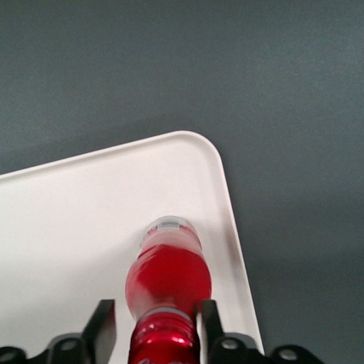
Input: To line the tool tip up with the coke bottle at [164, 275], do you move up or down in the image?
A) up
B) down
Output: A
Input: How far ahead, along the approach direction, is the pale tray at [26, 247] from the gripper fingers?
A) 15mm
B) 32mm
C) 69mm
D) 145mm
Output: D
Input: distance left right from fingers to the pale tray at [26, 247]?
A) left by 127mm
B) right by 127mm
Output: A
